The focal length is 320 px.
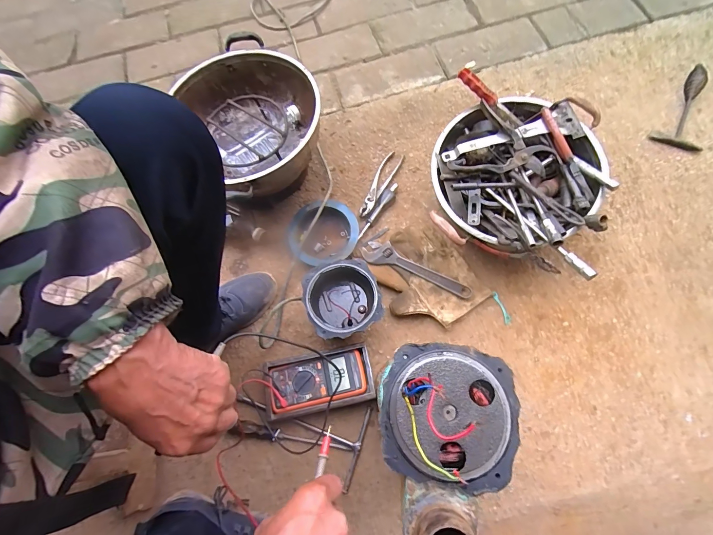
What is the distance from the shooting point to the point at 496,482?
315 millimetres

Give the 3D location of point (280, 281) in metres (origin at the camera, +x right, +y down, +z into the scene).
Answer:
(-0.177, 0.035, 0.753)

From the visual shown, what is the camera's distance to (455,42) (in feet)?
3.01

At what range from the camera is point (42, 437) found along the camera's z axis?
1.035 ft

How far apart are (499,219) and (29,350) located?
2.129ft

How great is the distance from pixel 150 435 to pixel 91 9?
1.24 m

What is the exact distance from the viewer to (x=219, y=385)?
297 millimetres

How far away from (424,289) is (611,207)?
492 mm

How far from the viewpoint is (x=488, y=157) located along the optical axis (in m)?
0.64

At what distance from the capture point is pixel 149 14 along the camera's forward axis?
90.7 cm

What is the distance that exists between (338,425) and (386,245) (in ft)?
1.26

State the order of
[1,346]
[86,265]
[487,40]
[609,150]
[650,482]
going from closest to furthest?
1. [86,265]
2. [1,346]
3. [650,482]
4. [609,150]
5. [487,40]

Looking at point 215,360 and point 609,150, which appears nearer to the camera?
point 215,360

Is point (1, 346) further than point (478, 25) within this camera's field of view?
No

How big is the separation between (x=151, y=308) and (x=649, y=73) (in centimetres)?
122.7

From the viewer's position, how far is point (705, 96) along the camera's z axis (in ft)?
2.68

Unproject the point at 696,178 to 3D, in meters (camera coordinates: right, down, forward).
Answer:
(0.797, -0.208, 0.752)

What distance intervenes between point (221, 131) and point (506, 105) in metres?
0.63

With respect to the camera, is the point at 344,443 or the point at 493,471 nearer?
the point at 493,471

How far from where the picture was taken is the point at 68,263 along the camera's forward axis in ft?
0.76

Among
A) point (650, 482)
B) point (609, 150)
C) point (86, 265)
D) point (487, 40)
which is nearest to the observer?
point (86, 265)

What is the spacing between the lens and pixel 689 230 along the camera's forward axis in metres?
0.72

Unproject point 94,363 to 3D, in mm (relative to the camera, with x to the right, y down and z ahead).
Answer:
(-189, 69, 232)
